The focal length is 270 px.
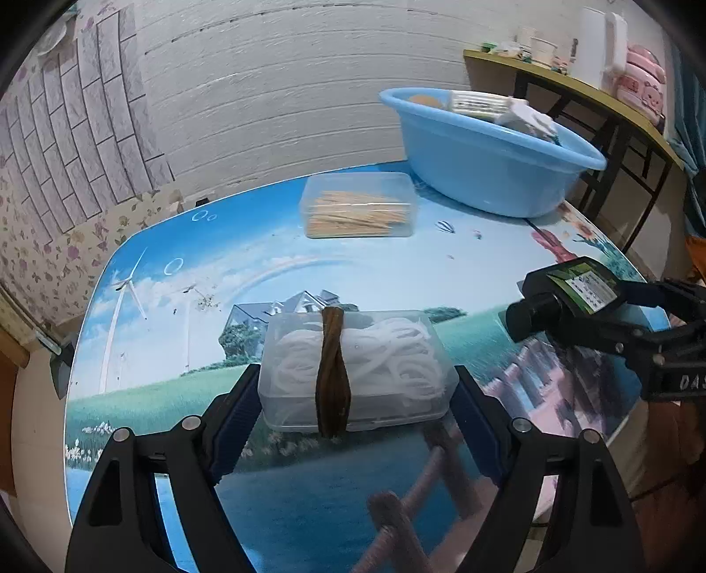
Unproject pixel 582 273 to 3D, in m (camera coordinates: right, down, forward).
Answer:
(0.161, -0.015, 0.141)

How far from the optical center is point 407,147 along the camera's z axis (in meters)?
0.250

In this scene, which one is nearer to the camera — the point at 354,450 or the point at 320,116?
the point at 354,450

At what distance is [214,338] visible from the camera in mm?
155

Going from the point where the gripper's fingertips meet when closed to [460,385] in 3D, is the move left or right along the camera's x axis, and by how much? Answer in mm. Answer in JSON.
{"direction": "right", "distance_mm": 42}

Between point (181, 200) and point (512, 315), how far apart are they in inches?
33.06

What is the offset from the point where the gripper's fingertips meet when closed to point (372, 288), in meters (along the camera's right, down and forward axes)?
(0.012, -0.039, 0.046)

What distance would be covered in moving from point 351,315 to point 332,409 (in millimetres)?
45

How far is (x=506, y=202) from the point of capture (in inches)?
8.04

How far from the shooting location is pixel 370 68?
531 mm

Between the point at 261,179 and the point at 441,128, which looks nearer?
the point at 441,128

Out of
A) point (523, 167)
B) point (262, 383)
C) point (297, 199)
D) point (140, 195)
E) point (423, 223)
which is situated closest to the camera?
point (262, 383)

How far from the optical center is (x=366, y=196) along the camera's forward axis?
0.698 feet

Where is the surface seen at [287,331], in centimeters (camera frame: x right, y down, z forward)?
(-2.8, 1.5, 10.9)

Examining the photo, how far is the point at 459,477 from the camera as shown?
3.90 inches

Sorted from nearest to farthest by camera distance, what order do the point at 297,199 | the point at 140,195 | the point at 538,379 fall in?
the point at 538,379 → the point at 297,199 → the point at 140,195

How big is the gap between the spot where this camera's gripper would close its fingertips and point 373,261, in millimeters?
87

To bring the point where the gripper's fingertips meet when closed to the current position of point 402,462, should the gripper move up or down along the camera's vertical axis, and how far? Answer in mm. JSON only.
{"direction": "down", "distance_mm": 43}

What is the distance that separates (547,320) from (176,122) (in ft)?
2.651

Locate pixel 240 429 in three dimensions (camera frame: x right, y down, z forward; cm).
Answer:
(-4.0, 4.8, 8.1)

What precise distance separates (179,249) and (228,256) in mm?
66

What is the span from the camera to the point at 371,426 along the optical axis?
0.334 feet

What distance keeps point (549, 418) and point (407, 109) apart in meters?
0.236

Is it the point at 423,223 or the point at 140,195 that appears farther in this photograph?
the point at 140,195

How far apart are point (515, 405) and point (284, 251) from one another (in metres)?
0.190

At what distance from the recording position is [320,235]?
0.685 feet

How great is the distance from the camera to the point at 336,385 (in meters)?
0.090
